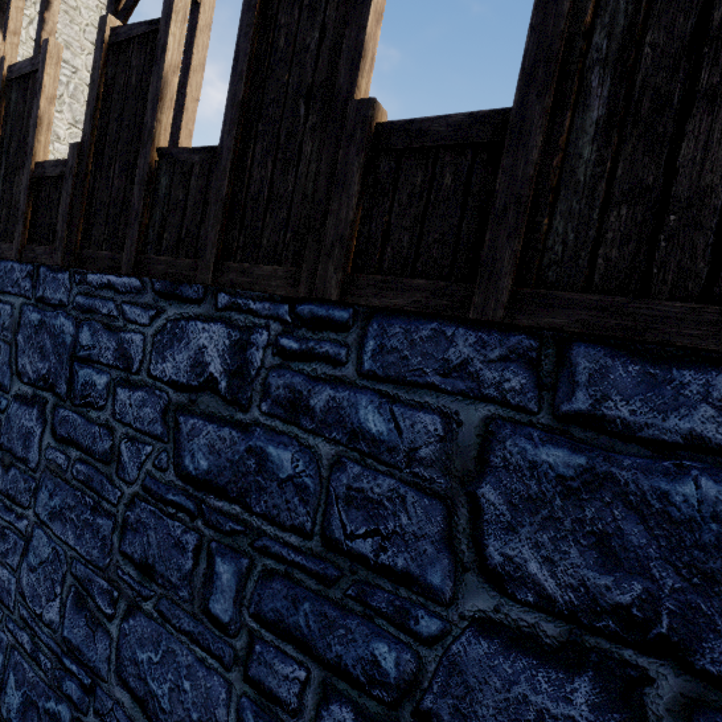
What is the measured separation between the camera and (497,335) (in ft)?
6.60

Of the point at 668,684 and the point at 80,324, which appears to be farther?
the point at 80,324

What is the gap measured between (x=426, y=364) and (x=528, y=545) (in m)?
0.98

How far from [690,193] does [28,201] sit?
18.3 feet

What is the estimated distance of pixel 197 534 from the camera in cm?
299

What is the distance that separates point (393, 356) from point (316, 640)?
171 cm

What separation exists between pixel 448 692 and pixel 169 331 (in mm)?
2965

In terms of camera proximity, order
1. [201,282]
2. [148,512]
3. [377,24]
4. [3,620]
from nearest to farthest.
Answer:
[377,24] → [201,282] → [148,512] → [3,620]

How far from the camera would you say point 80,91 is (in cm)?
1550

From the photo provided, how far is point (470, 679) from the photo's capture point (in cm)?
192

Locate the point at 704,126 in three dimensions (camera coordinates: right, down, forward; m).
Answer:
(1.33, -0.91, 1.62)

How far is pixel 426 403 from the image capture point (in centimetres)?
217

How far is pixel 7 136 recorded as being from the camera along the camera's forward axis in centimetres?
502

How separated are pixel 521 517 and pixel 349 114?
7.58 ft

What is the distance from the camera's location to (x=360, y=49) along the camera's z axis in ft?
8.12

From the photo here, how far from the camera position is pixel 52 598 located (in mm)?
3938

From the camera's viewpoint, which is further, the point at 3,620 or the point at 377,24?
the point at 3,620

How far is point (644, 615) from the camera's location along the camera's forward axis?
5.23ft

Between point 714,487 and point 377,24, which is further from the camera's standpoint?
point 377,24

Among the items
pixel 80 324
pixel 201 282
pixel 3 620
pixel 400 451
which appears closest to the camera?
pixel 400 451

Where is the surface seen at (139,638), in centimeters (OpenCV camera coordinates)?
(-170, 214, 324)

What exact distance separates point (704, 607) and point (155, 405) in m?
3.49

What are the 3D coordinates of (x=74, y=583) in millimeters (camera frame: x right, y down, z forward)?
(-2511, 1969, 3760)
